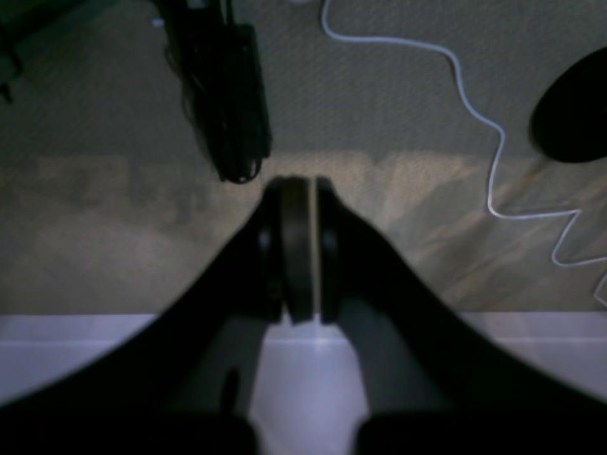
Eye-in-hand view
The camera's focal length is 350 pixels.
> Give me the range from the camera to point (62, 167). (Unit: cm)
The depth is 65.2cm.
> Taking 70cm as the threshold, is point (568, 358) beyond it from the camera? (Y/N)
Y
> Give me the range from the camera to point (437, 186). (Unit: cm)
Estimated at 70.4cm.
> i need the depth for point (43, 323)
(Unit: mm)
I'd say 974mm.
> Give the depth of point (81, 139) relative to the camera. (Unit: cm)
Approximately 61.5cm.
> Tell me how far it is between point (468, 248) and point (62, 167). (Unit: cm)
~89.1cm
